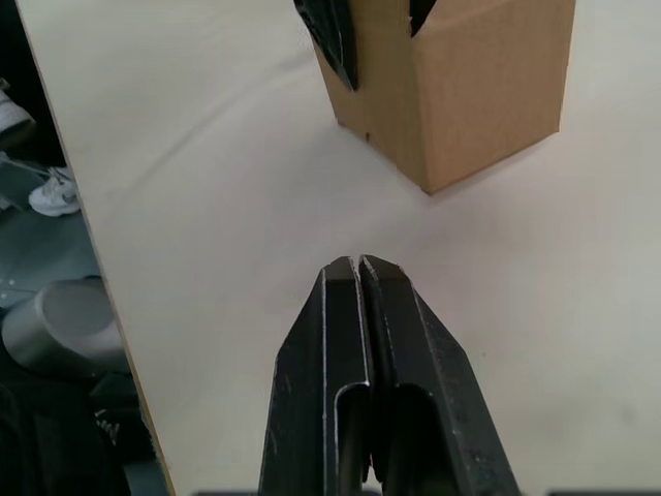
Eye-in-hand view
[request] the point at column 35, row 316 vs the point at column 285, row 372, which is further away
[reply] The point at column 35, row 316 is further.
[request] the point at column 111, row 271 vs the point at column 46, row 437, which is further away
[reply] The point at column 46, row 437 is further.
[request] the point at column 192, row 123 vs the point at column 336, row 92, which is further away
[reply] The point at column 192, row 123 is further.
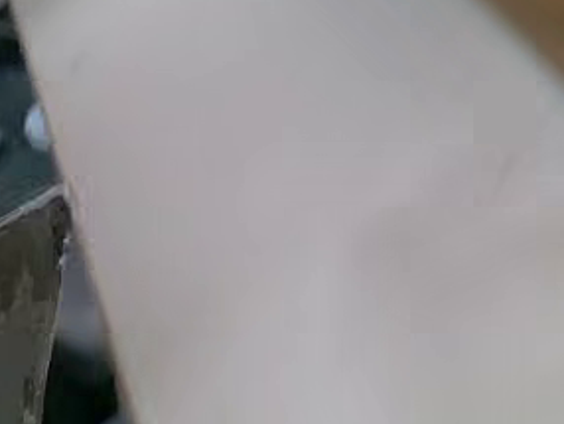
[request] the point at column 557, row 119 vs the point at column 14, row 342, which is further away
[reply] The point at column 557, row 119 is further.
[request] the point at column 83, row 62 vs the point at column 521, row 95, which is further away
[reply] The point at column 83, row 62 is further.
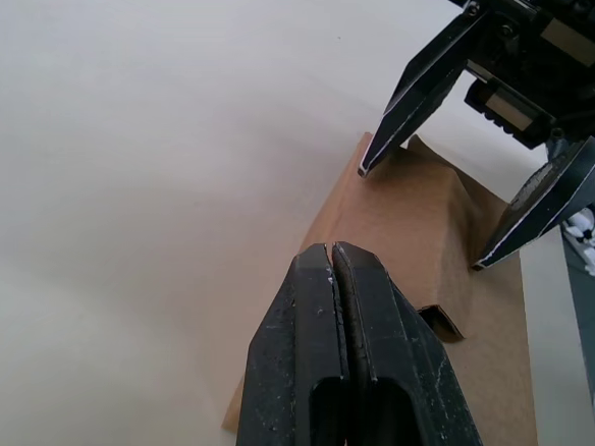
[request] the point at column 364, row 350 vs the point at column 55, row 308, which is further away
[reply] The point at column 55, row 308 is further.
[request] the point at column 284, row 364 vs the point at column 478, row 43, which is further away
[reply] The point at column 478, row 43 is further.
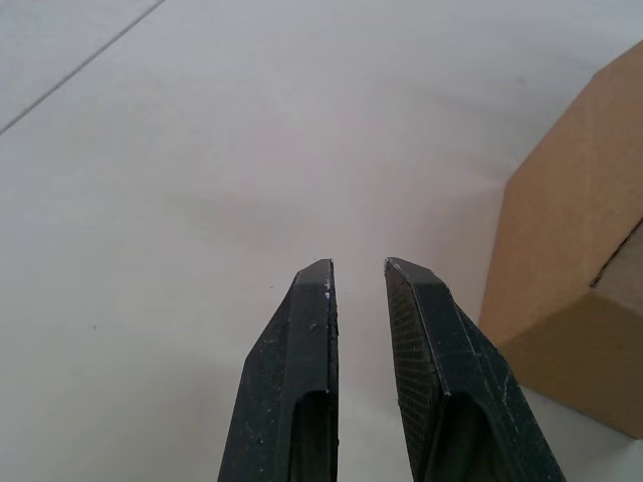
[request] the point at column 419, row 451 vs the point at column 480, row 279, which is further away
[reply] The point at column 480, row 279 is further.
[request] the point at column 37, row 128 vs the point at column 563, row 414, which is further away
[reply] The point at column 37, row 128 is further.
